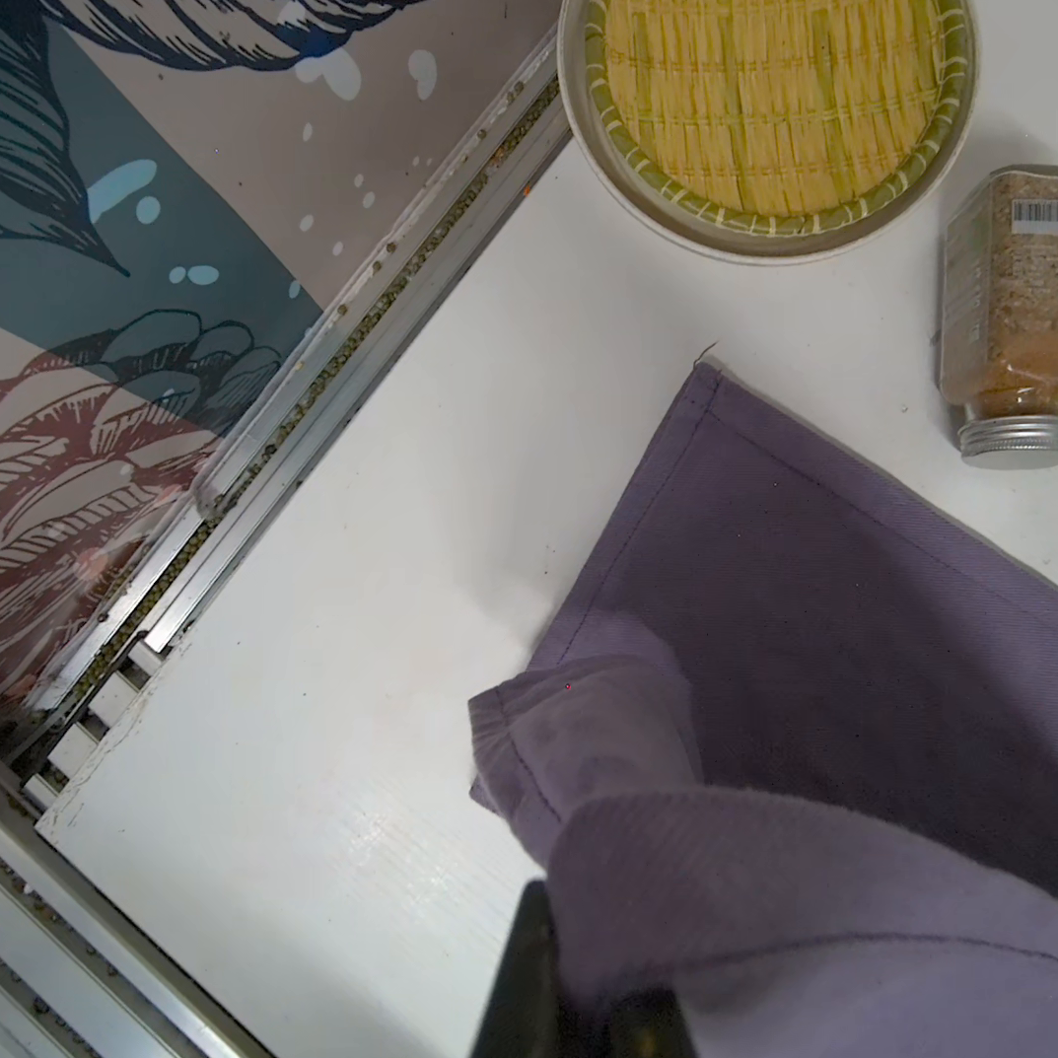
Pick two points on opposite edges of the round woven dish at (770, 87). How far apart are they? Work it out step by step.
Physical size ≈ 18.8 cm
Edge pixels: (565, 106), (971, 106)
Size in pixels = 971 − 565 = 406 px
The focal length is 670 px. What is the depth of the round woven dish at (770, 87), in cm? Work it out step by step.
Depth = focal length × physical size / size in pixels = 670 × 18.8 / 406 = 31.0 cm
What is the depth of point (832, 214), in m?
0.303
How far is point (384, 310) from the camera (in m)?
0.383
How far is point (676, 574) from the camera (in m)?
0.313
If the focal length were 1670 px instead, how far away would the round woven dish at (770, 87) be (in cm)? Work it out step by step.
Depth = focal length × physical size / size in pixels = 1670 × 18.8 / 406 = 77.3 cm
